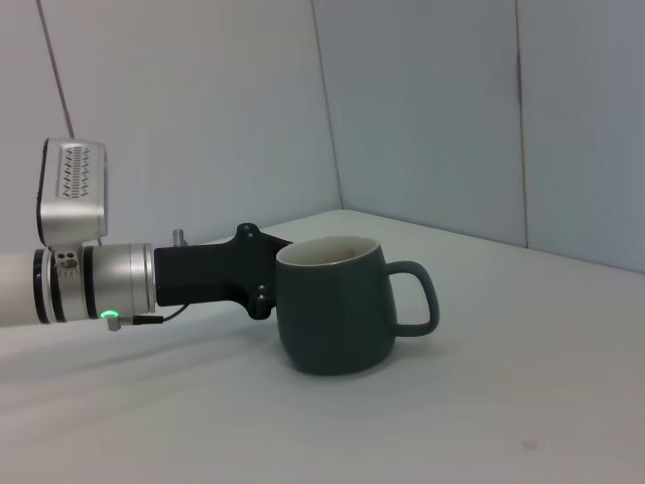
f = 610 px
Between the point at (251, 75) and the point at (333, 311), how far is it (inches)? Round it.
22
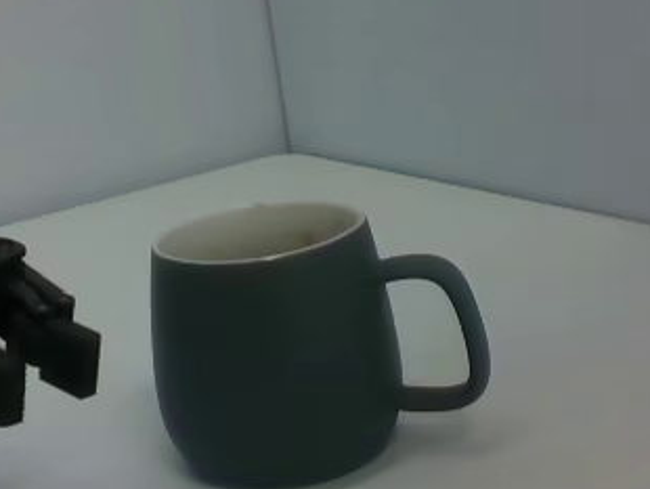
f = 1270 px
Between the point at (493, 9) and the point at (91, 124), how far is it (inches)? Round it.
12
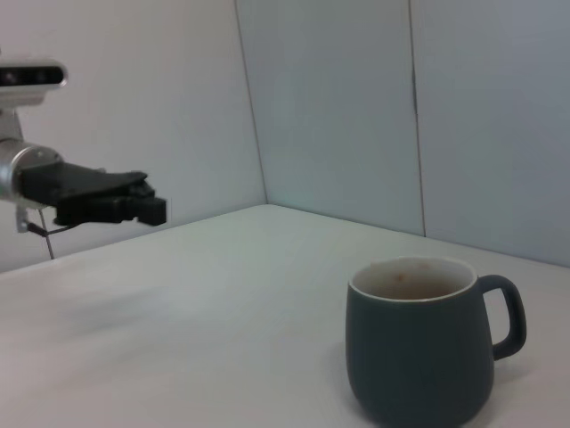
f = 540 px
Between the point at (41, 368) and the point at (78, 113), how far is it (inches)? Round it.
18
